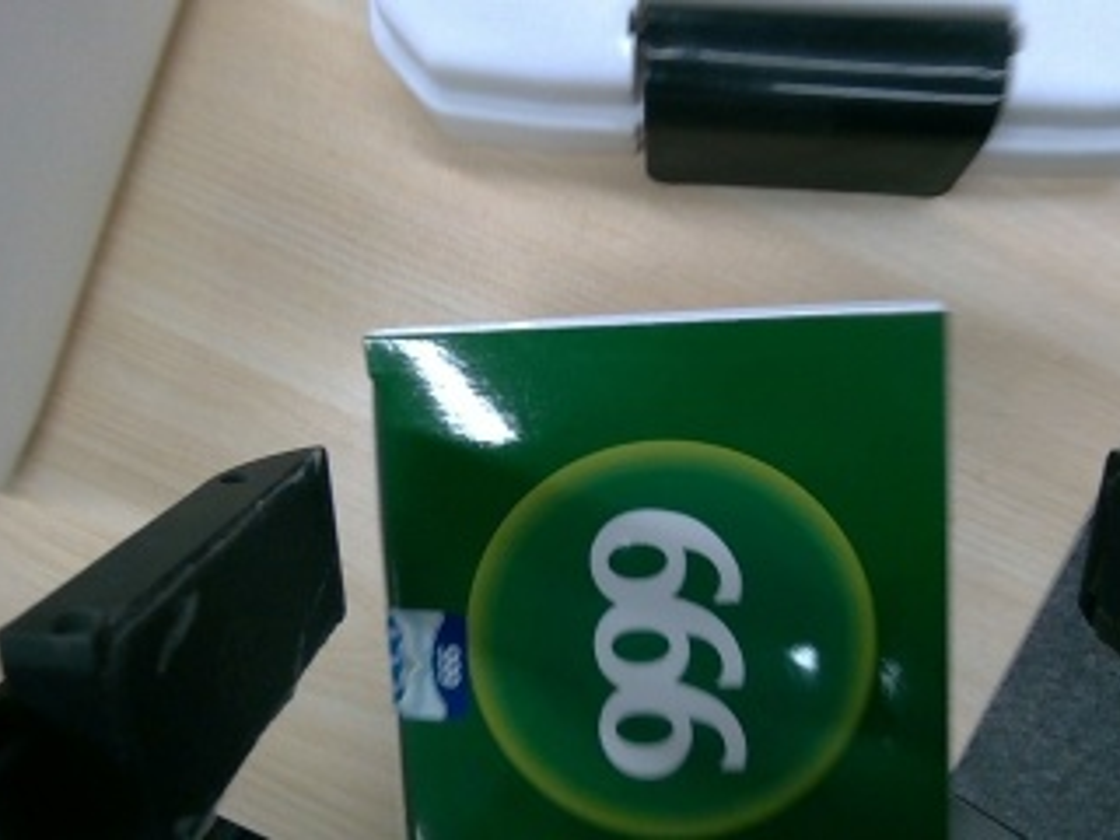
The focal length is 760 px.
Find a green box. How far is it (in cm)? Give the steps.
Pixel: (663, 477)
Endpoints: (391, 582), (944, 569)
Span in the image = √((944 − 391)² + (582 − 569)²) = 553 px
Real span ≈ 7.3 cm
Distance from the camera = focal length × real span ÷ span in the image = 760 × 7.3 ÷ 553 = 10.0 cm
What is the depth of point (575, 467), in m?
0.10
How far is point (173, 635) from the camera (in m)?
0.06
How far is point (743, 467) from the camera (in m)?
0.10
